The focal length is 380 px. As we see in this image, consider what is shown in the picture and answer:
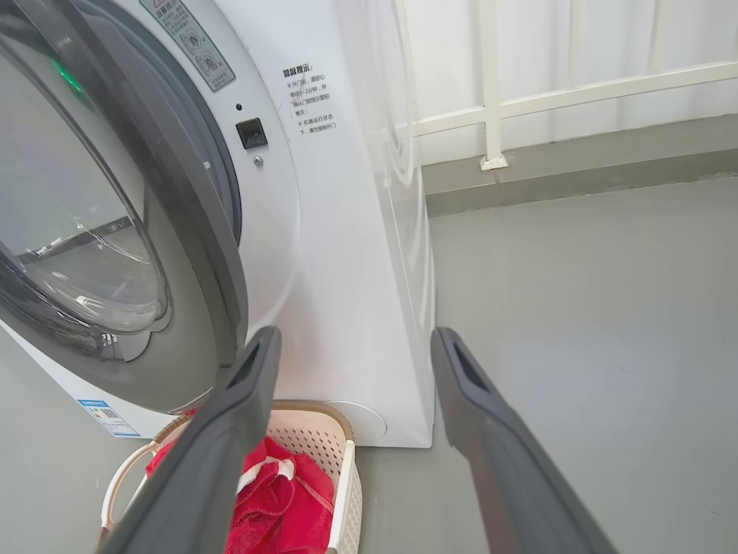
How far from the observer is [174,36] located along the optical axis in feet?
0.961

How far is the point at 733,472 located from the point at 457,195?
34.67 inches

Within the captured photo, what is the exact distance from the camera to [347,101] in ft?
0.940

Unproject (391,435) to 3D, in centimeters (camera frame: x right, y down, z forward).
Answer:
(3.2, 22.4, 52.0)

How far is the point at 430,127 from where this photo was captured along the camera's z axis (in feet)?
3.951

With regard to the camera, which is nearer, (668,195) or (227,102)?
(227,102)

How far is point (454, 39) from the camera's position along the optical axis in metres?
1.121

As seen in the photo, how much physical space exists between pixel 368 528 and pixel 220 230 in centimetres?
44.1

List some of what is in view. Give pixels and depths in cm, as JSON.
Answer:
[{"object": "basket", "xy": [344, 476], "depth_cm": 37.9}, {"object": "white railing", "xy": [490, 116], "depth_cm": 115.6}, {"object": "clothes", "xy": [282, 500], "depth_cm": 44.6}, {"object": "white washing machine", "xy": [327, 268], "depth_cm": 37.0}, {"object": "blue label sticker", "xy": [101, 412], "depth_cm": 61.7}, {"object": "door", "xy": [191, 253], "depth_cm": 23.1}]

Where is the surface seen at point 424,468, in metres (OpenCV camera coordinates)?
(0.081, 0.278, 0.529)

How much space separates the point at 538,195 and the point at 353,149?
38.23 inches

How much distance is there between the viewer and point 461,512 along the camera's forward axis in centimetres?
46.8

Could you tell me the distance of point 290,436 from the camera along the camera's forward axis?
52.0 cm

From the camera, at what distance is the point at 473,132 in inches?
49.72

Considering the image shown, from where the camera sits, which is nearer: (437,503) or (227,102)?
(227,102)

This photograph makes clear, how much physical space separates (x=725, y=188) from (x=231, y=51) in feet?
4.000

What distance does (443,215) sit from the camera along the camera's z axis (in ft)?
3.976

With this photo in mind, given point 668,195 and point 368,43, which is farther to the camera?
point 668,195
